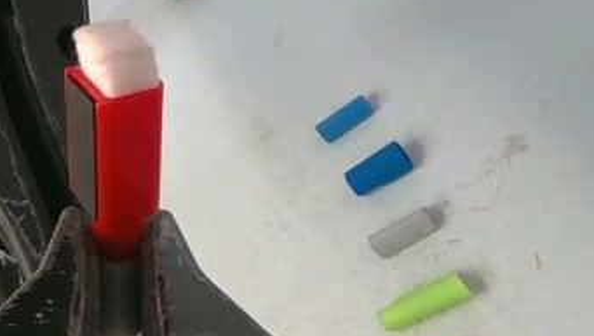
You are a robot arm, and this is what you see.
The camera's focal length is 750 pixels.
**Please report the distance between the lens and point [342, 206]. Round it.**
16 in, roughly.

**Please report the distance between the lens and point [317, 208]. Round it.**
16 in, roughly.

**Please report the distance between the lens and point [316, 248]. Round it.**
16 in, roughly.

